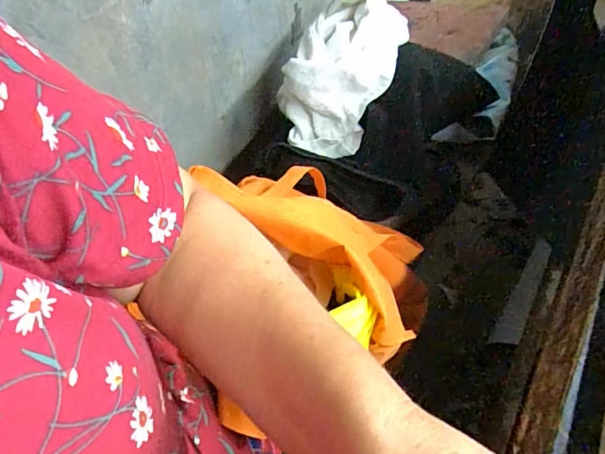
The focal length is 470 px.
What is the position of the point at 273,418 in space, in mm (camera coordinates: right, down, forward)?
(-13, 82, 206)

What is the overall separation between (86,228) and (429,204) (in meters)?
0.496

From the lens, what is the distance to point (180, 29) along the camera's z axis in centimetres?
55.8

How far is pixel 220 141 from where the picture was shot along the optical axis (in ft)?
2.376

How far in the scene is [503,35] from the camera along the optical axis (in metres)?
0.777

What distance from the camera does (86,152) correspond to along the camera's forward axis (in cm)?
19.3

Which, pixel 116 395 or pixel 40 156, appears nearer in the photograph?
pixel 40 156

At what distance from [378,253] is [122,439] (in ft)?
1.008

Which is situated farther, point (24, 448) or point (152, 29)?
point (152, 29)

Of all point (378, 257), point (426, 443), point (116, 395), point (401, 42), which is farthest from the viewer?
point (401, 42)

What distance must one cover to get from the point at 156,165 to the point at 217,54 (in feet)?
1.434

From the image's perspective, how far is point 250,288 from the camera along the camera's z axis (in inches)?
9.33

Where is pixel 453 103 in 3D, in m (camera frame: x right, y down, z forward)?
(0.215, -0.177, 0.670)

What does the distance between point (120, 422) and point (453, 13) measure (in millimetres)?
847

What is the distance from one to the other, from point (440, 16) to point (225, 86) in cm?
42.1

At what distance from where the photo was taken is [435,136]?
0.665 metres

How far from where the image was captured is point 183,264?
10.06 inches

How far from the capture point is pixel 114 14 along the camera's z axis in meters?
0.470

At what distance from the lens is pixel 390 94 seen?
0.625 m

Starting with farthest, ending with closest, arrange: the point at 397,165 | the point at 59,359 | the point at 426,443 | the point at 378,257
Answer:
the point at 397,165
the point at 378,257
the point at 59,359
the point at 426,443

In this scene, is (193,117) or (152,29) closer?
(152,29)

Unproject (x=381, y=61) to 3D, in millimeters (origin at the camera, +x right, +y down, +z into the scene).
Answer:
(103, -218, 611)

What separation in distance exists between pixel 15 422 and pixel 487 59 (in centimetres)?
78.7
